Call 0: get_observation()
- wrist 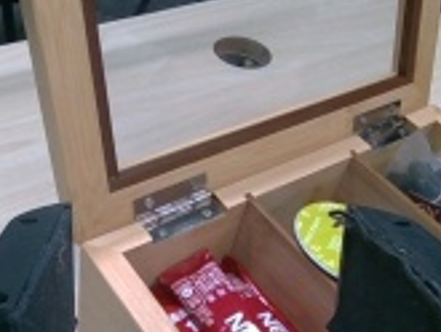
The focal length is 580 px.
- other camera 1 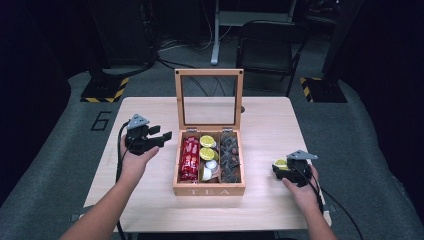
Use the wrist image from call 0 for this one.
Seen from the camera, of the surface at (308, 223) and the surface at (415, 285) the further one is the surface at (308, 223).
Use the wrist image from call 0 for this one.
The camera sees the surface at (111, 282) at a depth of 22 cm.
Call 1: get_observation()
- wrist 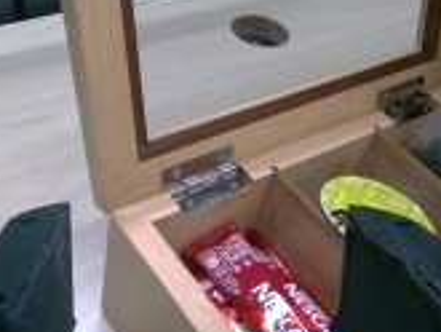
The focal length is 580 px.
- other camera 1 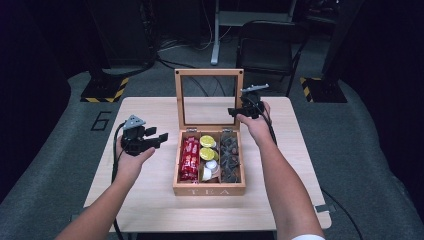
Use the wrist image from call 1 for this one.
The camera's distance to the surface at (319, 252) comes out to 26 cm.
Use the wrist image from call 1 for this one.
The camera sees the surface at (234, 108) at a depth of 26 cm.
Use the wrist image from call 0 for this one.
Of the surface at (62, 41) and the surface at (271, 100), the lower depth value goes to the surface at (62, 41).
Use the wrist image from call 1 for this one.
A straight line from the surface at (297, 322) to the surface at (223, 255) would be 4 cm long.
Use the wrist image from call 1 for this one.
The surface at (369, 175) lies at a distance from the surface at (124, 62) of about 15 cm.
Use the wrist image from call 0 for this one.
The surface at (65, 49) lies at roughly 20 cm from the camera.
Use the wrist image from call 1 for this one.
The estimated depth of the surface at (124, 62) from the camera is 21 cm.
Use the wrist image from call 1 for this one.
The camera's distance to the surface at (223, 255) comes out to 25 cm.
